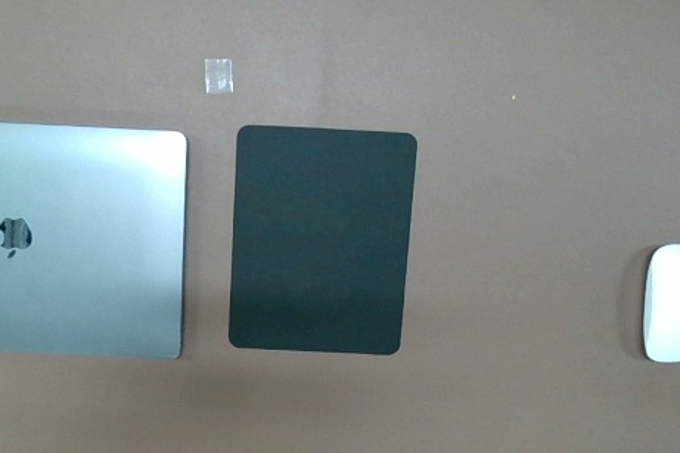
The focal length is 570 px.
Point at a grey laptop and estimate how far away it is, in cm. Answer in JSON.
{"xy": [9, 236], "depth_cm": 52.3}
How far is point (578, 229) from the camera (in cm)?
53.0
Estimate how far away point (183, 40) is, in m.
0.505
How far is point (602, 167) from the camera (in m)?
0.521
